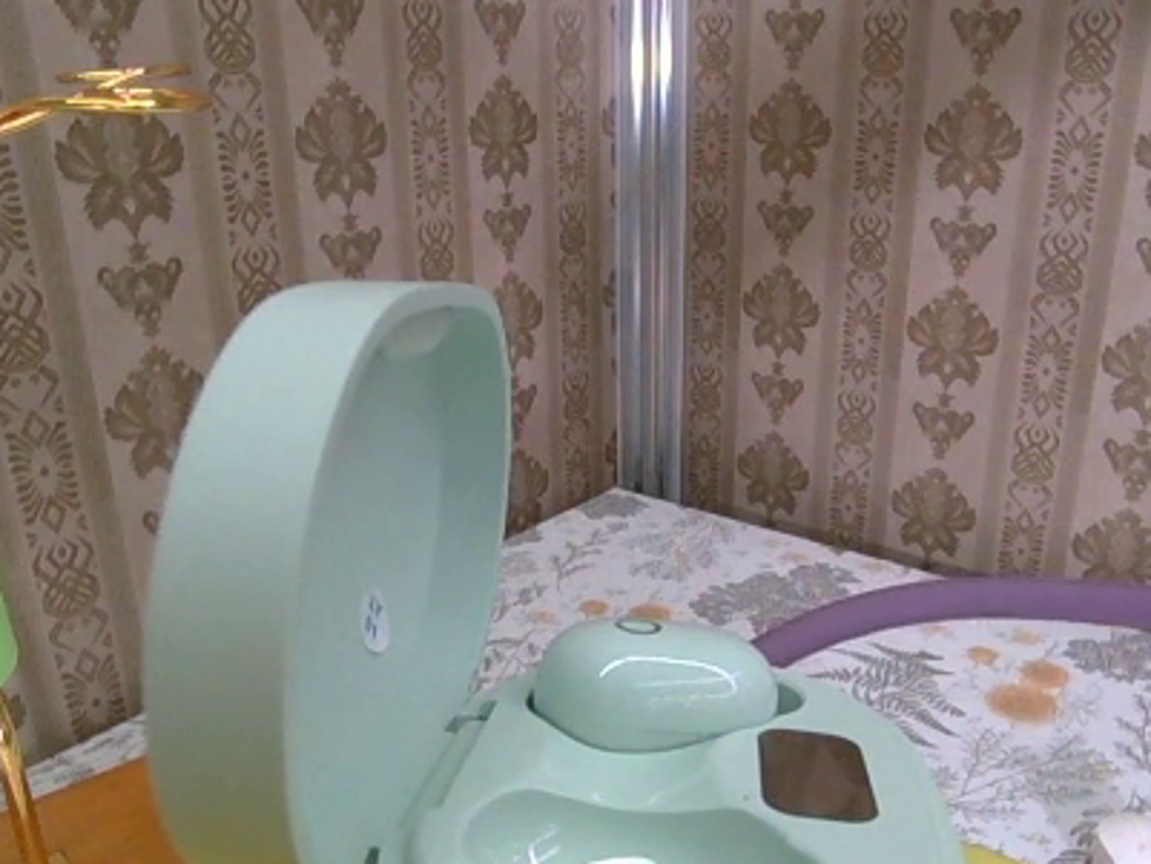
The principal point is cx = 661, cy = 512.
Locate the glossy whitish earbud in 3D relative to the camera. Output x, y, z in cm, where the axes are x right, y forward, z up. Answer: [-0.3, 8.8, -1.3]
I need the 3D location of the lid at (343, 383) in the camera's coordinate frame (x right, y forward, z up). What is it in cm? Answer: [-1.8, 6.3, 0.7]
